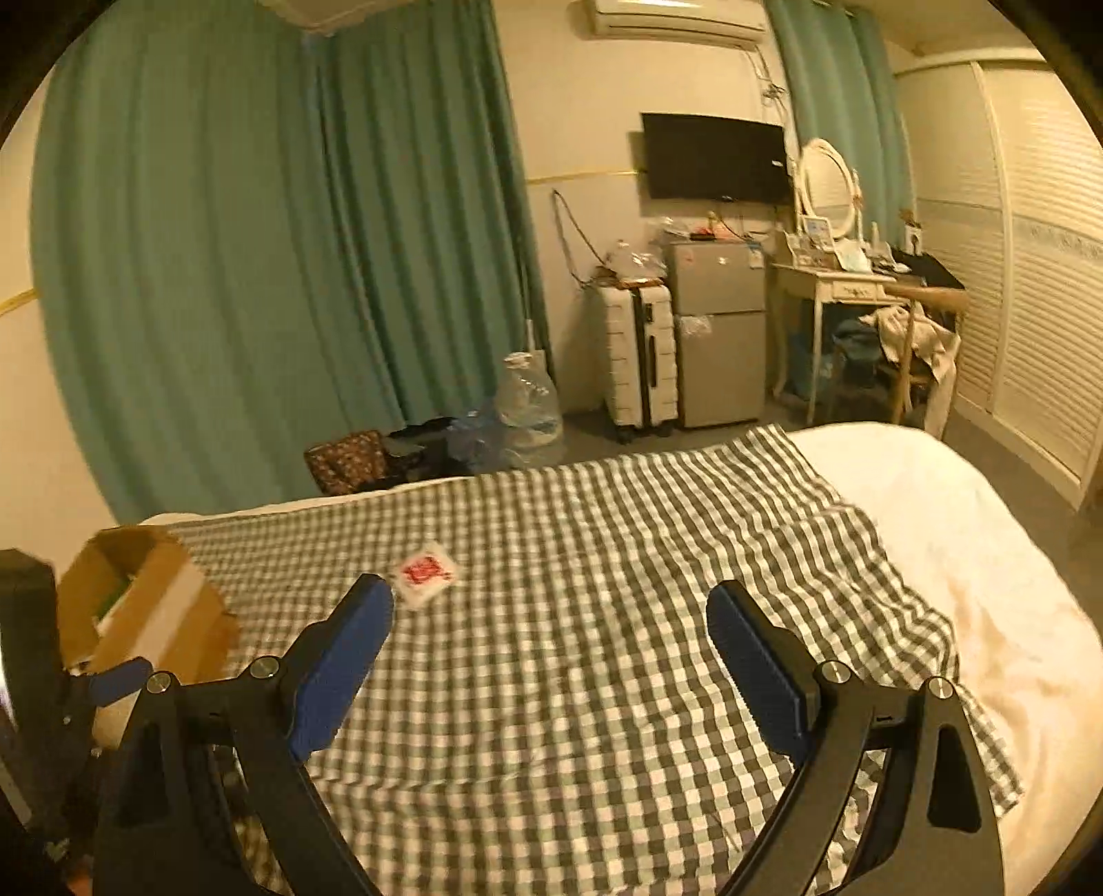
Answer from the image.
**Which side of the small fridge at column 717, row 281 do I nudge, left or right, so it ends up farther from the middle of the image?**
left

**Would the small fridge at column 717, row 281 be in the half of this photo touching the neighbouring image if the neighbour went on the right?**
yes

